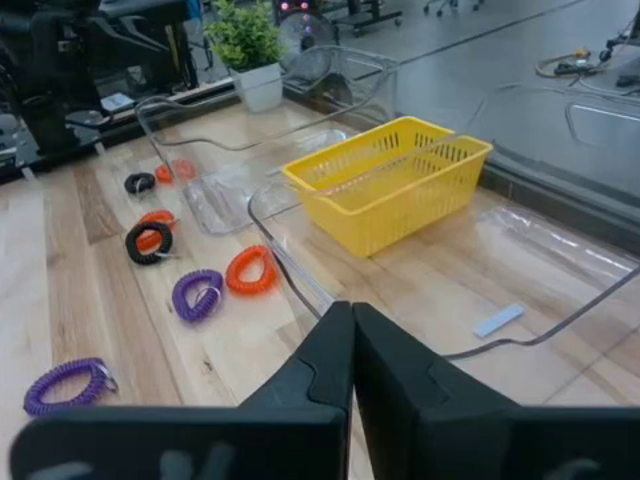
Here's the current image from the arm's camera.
**Which side of the gripper, left or right, faces toward the purple coil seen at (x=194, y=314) in the camera image?**
left

**If a plate must go to the left of both the purple spring keychain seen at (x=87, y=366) and the purple coil in the image, which one must it go beside, the purple coil or the purple spring keychain?**
the purple spring keychain

